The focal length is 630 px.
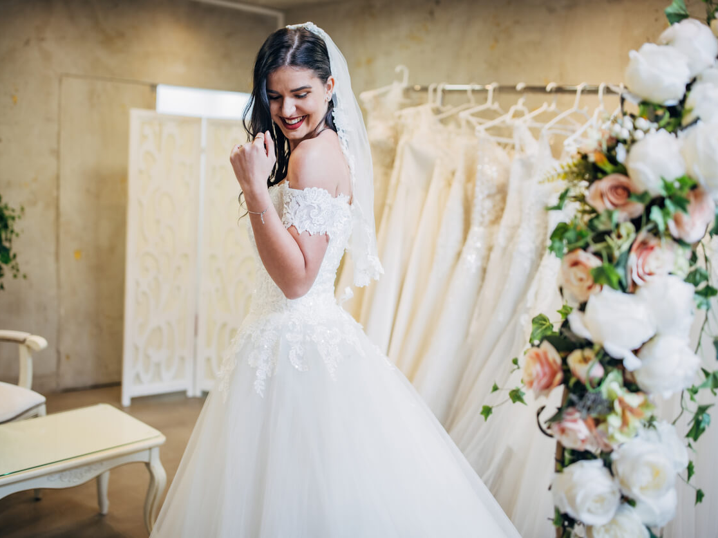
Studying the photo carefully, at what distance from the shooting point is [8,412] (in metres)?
2.60

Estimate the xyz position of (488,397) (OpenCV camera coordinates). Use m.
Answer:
(0.54, 0.53, 2.63)

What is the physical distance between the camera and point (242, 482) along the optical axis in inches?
57.8

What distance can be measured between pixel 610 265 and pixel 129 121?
3.79 metres

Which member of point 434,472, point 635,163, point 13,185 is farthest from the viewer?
point 13,185

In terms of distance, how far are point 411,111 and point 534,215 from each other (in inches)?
36.4

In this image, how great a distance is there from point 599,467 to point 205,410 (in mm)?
1005

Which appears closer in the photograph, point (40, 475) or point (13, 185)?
point (40, 475)

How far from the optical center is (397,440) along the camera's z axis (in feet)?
5.20

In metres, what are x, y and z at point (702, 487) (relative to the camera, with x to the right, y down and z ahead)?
(0.95, 0.61, 1.77)

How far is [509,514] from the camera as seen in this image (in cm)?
230

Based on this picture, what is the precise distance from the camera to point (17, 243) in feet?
13.6

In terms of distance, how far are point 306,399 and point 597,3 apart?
2545 millimetres

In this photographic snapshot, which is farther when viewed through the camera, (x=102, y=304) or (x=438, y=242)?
(x=102, y=304)

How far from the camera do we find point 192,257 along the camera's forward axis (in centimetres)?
429

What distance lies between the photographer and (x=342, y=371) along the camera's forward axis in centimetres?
160

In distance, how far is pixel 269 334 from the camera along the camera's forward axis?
1.60m

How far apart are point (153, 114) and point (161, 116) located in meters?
0.05

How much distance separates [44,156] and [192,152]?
0.97 m

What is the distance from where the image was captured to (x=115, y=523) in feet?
8.73

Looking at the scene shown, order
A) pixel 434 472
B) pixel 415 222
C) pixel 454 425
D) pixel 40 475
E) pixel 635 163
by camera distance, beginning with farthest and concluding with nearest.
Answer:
1. pixel 415 222
2. pixel 454 425
3. pixel 40 475
4. pixel 434 472
5. pixel 635 163

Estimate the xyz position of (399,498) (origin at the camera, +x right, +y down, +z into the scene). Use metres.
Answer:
(0.10, 0.54, 1.50)

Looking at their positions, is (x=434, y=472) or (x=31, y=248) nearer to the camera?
(x=434, y=472)
